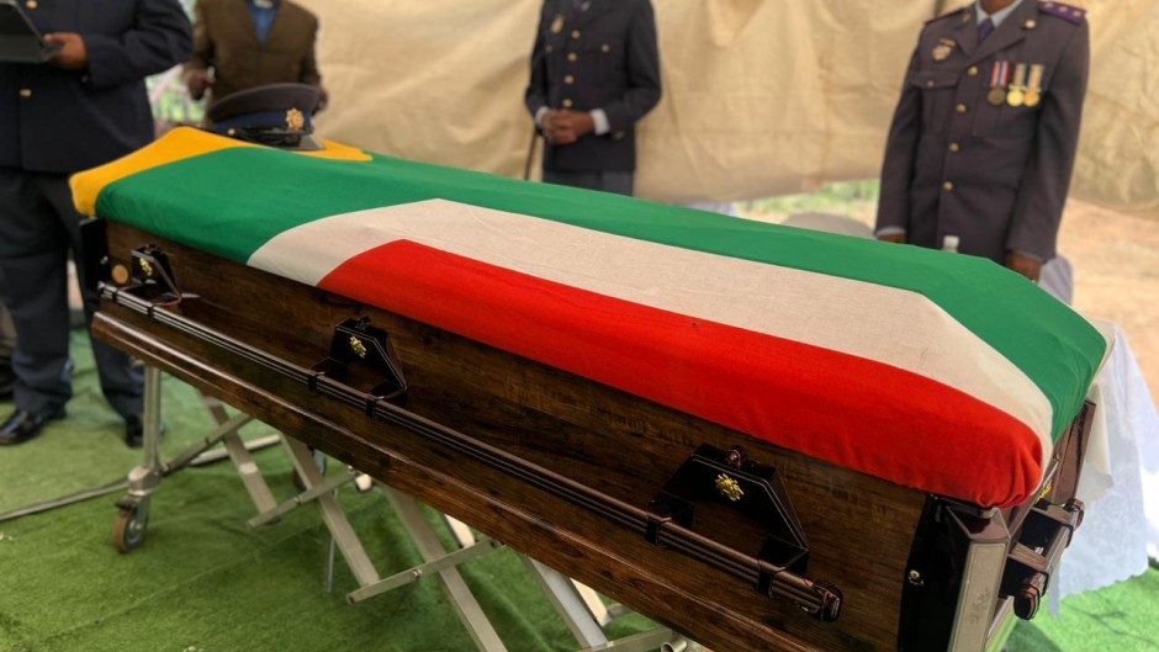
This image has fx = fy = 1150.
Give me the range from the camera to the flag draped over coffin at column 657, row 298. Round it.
Approximately 164 cm.

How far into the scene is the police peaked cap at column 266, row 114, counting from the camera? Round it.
It's 272 cm away.

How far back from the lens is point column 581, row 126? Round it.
Close to 385 cm.

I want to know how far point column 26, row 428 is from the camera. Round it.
Roughly 362 cm.

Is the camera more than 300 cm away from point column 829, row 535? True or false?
False.

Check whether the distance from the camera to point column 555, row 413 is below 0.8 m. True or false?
False.

